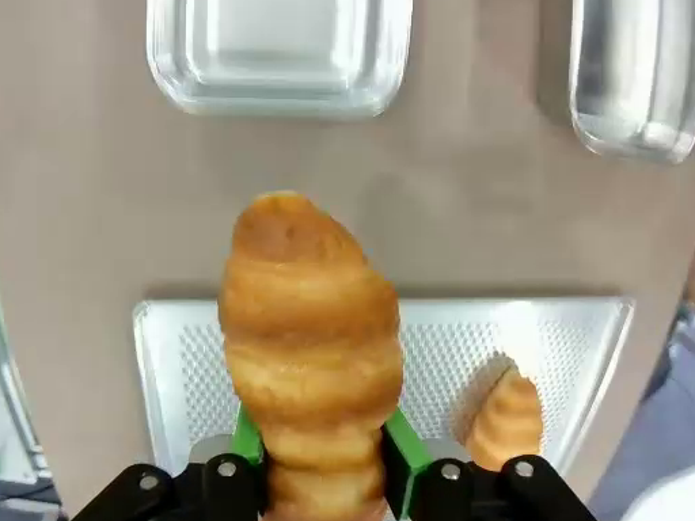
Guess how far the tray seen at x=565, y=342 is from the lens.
40.1 cm
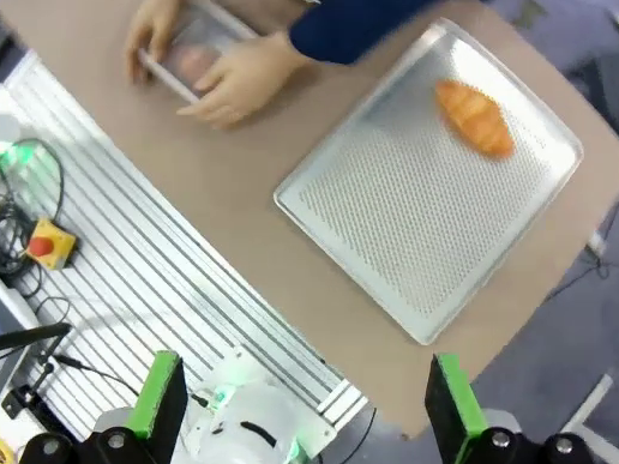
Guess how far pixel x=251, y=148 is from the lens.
63.4 cm
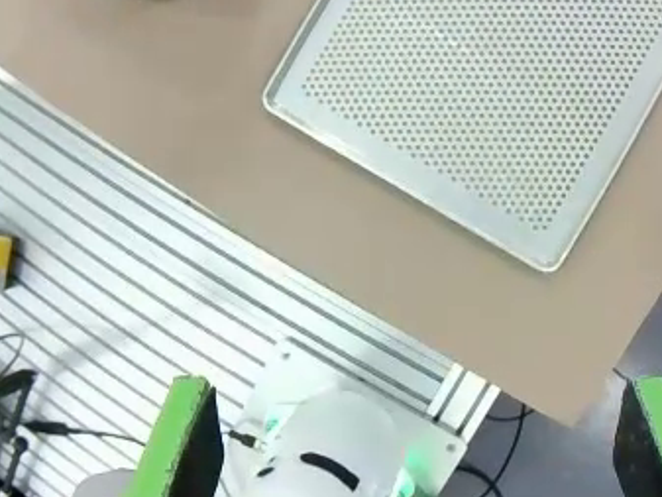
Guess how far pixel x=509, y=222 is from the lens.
61.1 cm
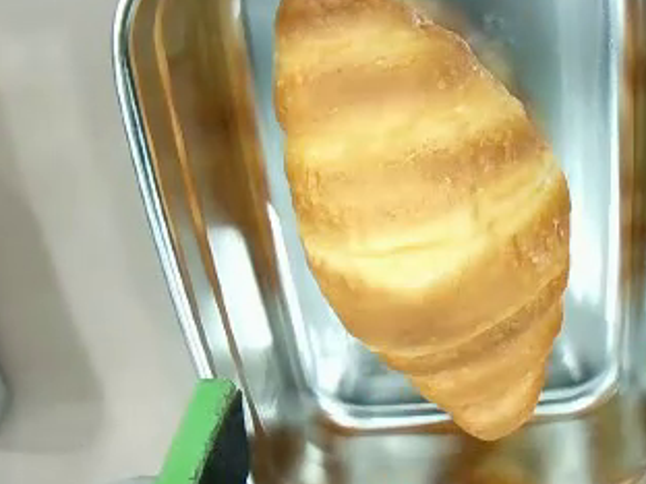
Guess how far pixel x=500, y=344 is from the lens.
19.0 cm
